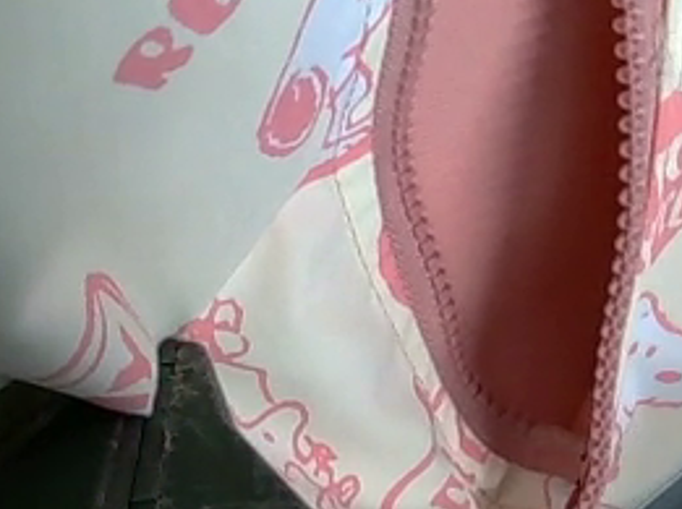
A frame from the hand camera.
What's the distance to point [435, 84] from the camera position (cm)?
~17.8 cm

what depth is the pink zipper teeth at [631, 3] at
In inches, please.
~7.5 in

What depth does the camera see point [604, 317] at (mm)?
~213 mm

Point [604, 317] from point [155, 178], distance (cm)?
~11.6 cm

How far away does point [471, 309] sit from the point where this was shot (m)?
~0.204 m

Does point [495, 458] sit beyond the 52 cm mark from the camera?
no

